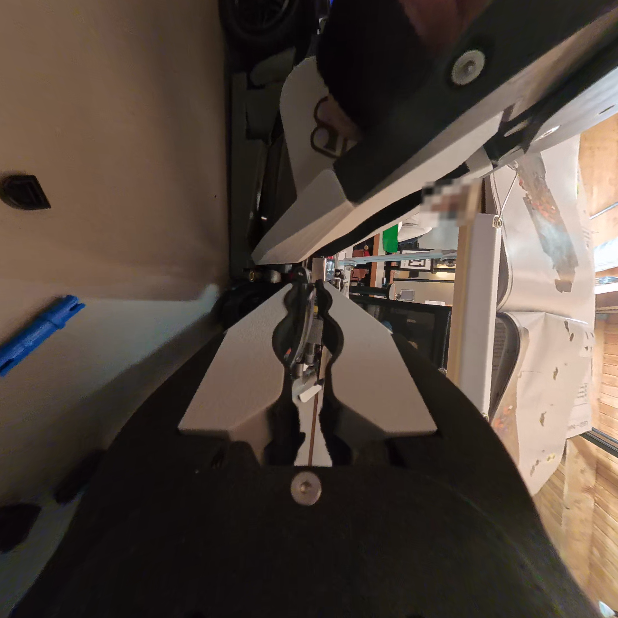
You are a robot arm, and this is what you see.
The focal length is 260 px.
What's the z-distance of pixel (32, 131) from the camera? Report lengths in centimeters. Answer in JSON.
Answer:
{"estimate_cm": 6.7}
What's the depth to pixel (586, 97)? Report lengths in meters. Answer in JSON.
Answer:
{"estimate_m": 0.064}
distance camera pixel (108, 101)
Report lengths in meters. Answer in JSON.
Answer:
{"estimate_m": 0.082}
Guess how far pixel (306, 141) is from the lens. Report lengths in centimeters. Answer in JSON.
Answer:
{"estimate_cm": 9.5}
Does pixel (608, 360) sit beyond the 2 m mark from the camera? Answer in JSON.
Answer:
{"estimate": true}
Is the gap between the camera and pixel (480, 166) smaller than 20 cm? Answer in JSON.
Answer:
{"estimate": true}
